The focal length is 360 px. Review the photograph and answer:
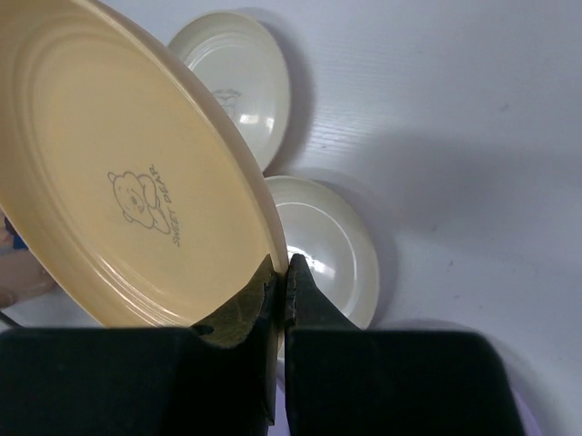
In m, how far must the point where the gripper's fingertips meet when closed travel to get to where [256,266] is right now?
0.016

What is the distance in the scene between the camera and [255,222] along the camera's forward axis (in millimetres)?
145

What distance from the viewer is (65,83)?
160 mm

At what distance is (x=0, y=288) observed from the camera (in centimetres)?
48.6

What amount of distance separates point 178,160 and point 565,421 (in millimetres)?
361

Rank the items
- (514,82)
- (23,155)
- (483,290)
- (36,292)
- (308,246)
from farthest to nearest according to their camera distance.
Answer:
(36,292) > (308,246) > (483,290) > (514,82) > (23,155)

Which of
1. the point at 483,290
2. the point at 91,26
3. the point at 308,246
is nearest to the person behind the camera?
the point at 91,26

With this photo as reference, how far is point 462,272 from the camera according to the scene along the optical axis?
1.036 feet

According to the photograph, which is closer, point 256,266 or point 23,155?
point 256,266

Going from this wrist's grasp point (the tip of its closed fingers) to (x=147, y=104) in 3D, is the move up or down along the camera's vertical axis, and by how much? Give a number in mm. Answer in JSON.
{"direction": "up", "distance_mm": 64}

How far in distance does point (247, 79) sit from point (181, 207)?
10.59 inches

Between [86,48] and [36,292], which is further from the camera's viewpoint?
[36,292]

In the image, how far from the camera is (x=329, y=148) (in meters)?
0.361

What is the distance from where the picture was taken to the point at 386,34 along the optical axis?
1.067ft

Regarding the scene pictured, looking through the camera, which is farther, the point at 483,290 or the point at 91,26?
the point at 483,290

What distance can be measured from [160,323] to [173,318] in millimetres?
11

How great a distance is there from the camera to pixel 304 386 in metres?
0.030

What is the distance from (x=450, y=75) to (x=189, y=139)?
10.00 inches

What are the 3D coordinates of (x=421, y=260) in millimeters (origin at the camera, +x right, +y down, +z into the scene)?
(114, 41, 331)

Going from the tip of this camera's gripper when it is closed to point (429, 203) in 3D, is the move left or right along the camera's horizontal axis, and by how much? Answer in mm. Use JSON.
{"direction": "right", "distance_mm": 124}

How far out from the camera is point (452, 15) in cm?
29.9

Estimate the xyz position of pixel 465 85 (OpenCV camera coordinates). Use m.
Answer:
(0.141, -0.111, 0.300)

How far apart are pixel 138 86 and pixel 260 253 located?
83 millimetres

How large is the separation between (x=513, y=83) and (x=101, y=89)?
29.4 centimetres

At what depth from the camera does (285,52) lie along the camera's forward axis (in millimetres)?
371

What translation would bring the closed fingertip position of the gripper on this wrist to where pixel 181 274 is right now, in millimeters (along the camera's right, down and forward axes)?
(-57, 13, 41)

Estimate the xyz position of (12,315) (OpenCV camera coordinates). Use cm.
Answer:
(-56.2, 19.5, 69.4)
